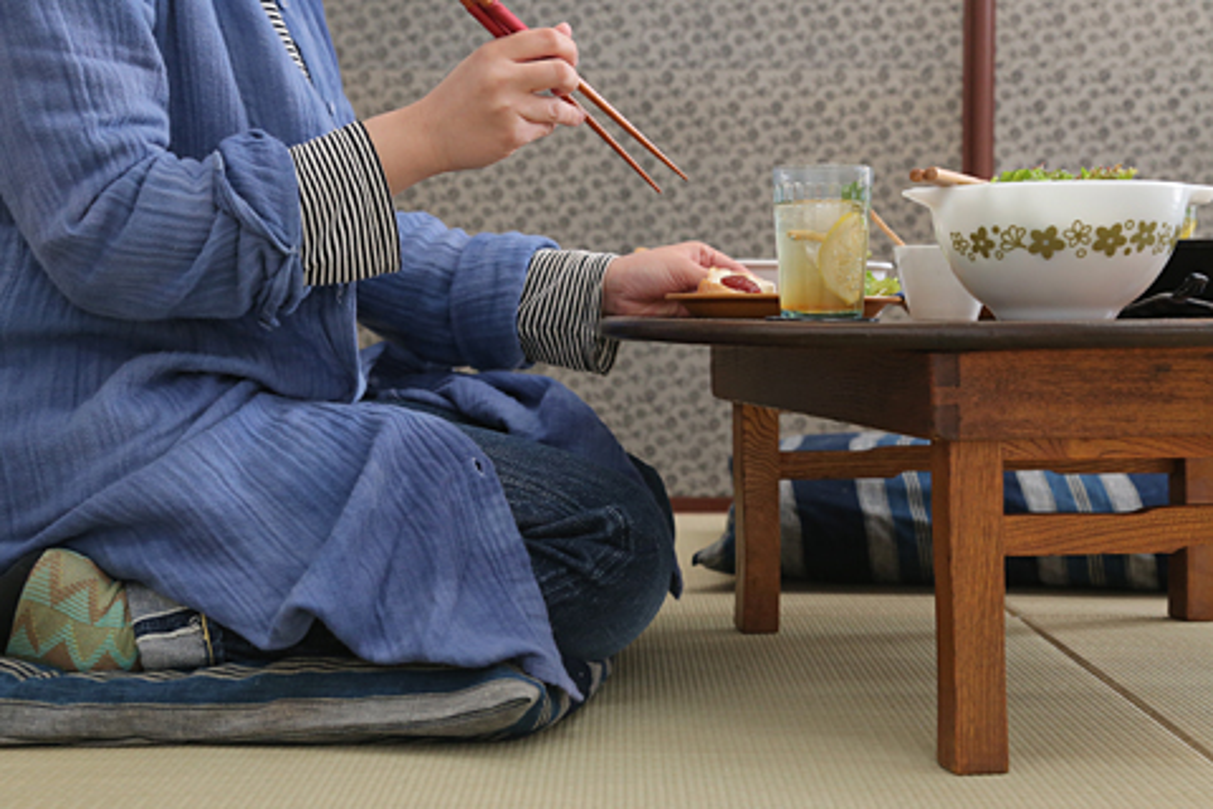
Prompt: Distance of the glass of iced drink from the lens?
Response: 1.52m

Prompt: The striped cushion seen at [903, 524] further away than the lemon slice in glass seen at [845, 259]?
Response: Yes

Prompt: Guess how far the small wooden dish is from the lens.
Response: 1.63m

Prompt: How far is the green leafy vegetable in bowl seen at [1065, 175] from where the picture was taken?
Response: 1.47m

